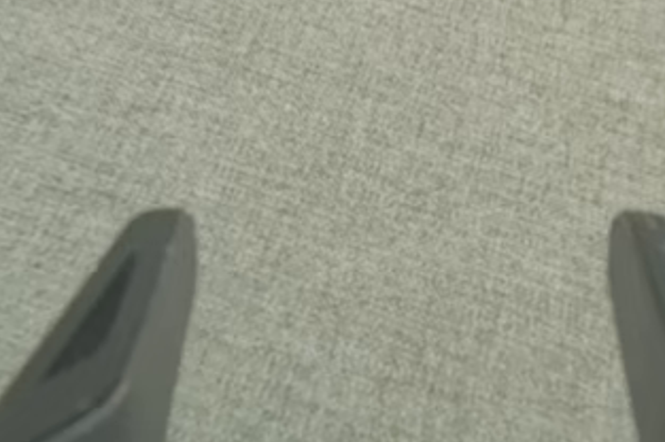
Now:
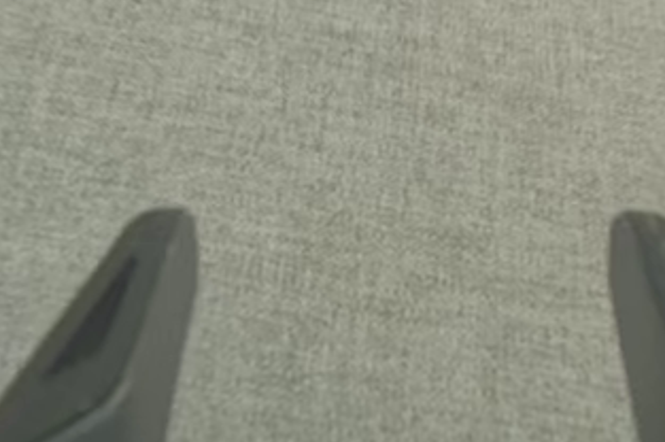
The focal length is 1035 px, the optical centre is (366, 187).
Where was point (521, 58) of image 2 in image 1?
out of view
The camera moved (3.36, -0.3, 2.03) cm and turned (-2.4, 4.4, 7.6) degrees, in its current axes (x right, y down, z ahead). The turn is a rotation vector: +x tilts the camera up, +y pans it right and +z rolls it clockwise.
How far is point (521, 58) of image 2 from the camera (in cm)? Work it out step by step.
Match in image 1: out of view, so can't triangulate
Depth by eye: about 18.1 cm
